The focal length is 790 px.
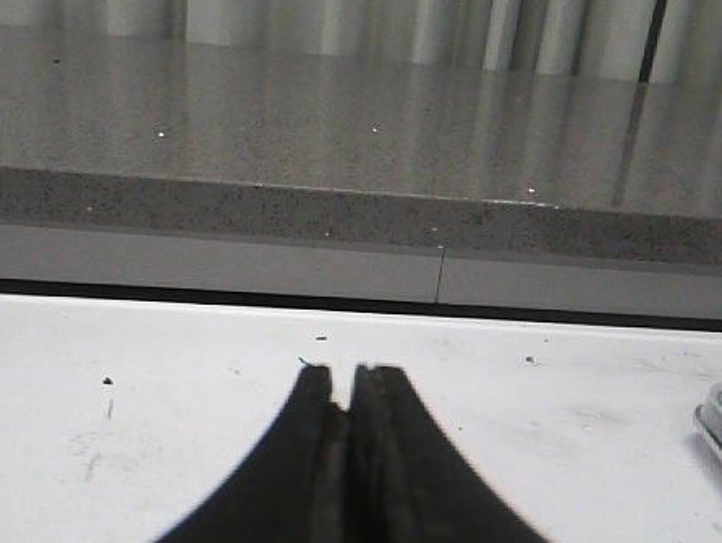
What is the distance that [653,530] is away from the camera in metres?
0.41

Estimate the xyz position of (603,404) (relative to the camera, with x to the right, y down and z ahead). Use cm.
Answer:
(15.5, 8.5, 51.5)

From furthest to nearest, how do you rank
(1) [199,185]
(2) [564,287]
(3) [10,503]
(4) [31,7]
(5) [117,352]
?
(4) [31,7]
(2) [564,287]
(1) [199,185]
(5) [117,352]
(3) [10,503]

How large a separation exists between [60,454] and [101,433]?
25 mm

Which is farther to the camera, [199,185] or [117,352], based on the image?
[199,185]

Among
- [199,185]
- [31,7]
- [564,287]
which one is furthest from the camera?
[31,7]

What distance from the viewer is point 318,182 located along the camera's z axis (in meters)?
0.58

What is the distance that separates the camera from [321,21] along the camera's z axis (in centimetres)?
112.4

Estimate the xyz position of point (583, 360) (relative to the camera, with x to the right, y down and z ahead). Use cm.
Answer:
(15.8, 6.3, 56.8)

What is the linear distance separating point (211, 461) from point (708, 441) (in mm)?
278

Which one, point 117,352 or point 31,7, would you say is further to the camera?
point 31,7

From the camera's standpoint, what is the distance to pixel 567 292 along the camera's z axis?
24.25 inches

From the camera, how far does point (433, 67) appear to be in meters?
1.12

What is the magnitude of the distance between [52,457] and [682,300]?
465mm

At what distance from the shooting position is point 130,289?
59.9 cm

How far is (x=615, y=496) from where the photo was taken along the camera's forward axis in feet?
1.41

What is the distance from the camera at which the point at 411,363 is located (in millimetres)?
541

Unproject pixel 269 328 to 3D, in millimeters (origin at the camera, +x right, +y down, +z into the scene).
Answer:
(-65, 40, 568)

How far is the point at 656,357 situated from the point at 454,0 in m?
0.70

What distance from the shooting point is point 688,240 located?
59.1cm

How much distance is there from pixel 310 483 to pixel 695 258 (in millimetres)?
577

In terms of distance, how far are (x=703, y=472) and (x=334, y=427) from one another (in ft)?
1.37

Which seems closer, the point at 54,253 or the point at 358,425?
the point at 358,425
